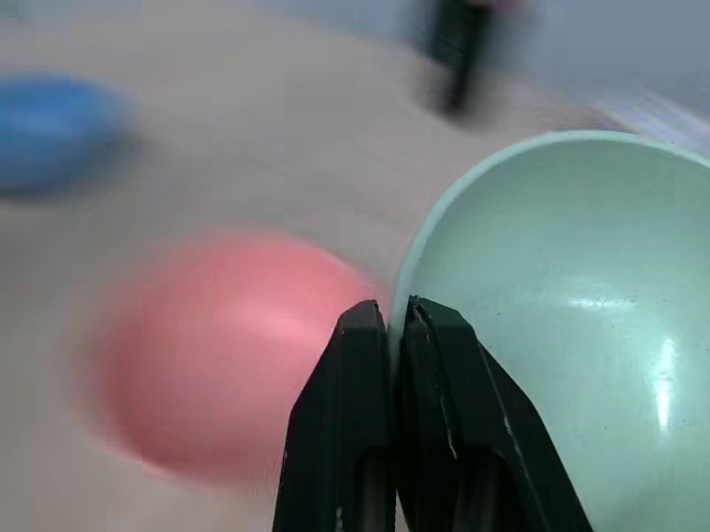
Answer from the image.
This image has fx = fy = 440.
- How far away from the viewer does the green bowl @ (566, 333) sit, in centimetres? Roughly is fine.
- I'd estimate 13 cm.
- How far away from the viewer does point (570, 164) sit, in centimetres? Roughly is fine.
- I'd estimate 12 cm.
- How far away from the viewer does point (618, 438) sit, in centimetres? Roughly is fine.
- I'd estimate 12 cm.
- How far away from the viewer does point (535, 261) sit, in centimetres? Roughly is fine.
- I'd estimate 13 cm.
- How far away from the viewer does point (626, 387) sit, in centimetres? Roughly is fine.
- I'd estimate 13 cm.
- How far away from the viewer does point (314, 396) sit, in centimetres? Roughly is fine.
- I'd estimate 7 cm.
